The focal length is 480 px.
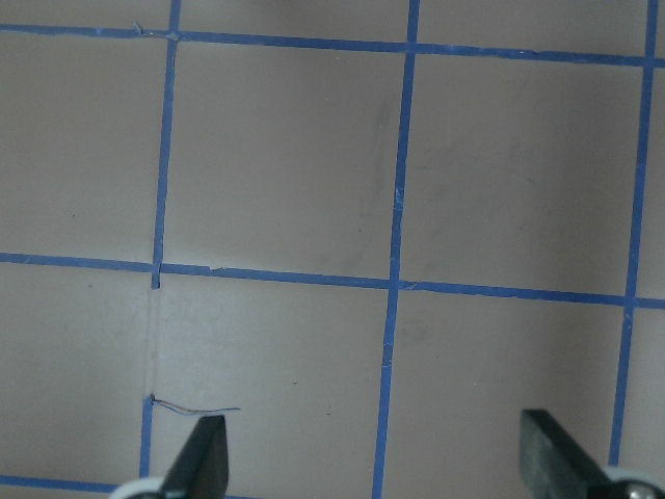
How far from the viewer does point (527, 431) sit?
140mm

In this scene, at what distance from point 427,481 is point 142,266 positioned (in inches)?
14.68

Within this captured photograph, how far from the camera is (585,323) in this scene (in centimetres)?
48.9

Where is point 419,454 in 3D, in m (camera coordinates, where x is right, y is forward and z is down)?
(0.084, 0.500, 0.217)

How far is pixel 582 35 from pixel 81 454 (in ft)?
2.228

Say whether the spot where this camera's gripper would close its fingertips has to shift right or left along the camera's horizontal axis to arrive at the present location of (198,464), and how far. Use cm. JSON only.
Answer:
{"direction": "left", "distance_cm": 4.5}

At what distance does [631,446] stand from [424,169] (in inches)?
13.99

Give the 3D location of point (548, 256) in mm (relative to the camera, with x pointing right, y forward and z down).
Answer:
(213, 488, 10)

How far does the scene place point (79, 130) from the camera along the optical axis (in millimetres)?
501

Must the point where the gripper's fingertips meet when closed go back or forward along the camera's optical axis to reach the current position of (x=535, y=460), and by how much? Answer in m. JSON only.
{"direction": "back", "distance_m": 0.026}

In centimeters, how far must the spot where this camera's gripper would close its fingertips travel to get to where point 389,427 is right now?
36.6

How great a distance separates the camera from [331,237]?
496 millimetres

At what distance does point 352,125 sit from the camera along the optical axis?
0.491 metres

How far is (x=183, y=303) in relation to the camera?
1.651 feet

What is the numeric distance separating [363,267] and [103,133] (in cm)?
30.5

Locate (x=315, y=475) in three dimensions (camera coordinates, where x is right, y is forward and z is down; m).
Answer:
(-0.024, 0.504, 0.241)

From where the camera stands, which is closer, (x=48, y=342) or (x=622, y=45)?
(x=622, y=45)

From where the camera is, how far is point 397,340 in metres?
0.497

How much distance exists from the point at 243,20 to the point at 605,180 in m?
0.402

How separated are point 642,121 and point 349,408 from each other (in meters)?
0.417

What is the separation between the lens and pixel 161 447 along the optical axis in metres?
0.509

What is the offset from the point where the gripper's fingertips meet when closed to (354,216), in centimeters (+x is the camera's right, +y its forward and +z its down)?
(0.6, 33.4, -9.1)

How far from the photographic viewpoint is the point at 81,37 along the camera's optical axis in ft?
1.633
